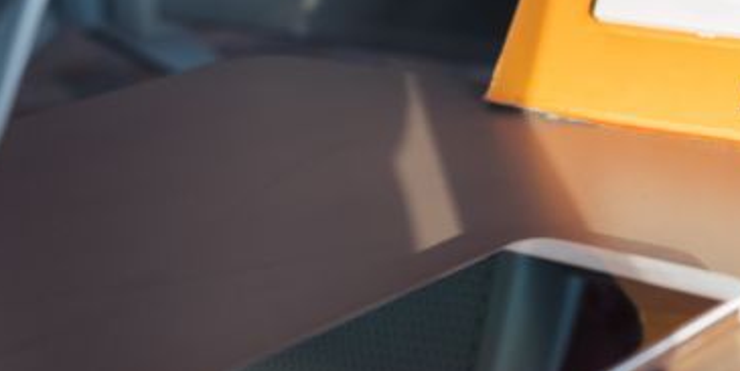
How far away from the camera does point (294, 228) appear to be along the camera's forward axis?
52cm

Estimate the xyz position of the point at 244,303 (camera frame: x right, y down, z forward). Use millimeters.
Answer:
(-38, 36, 459)

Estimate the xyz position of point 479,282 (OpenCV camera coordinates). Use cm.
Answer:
(3, 3, 44)

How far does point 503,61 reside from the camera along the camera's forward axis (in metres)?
0.64

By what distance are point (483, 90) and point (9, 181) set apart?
8.3 inches

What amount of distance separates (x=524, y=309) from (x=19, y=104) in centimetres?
56

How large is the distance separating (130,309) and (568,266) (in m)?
0.13

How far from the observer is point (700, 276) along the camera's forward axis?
16.9 inches

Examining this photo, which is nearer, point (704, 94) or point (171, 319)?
point (171, 319)

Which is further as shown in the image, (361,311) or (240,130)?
(240,130)

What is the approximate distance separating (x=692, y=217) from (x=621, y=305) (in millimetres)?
95

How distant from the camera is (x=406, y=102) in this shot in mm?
664

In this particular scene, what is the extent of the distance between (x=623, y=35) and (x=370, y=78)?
0.15 m

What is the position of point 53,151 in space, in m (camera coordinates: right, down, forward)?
(-0.13, -0.01, 0.62)

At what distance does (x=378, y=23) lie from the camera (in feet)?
3.05

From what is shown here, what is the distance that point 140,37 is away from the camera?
1053mm

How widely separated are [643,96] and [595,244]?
0.12m

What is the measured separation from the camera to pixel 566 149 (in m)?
0.58

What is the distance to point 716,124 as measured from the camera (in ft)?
1.85

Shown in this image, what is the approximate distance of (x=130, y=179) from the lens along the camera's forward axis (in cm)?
59
